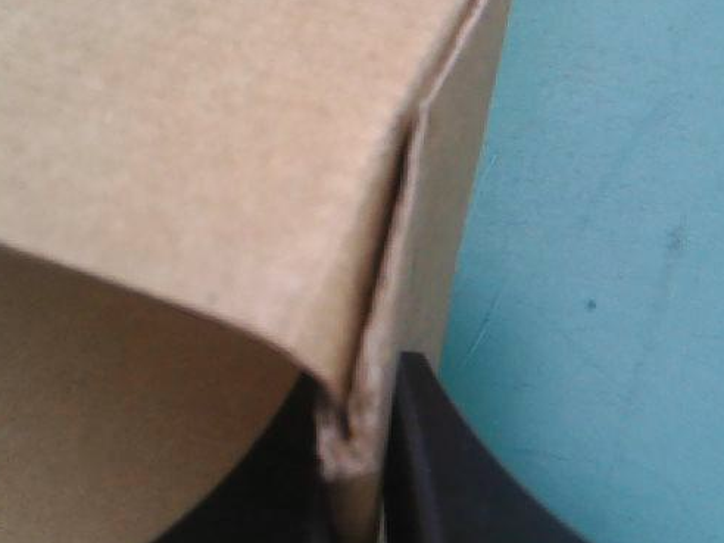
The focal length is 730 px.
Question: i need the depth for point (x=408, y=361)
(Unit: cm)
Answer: The camera is 11.5 centimeters from point (x=408, y=361).

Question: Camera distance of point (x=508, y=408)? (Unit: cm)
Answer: Depth: 25.8 centimeters.

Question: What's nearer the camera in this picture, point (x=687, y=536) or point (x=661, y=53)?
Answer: Point (x=687, y=536), I think.

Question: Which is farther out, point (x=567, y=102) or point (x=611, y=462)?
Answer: point (x=567, y=102)

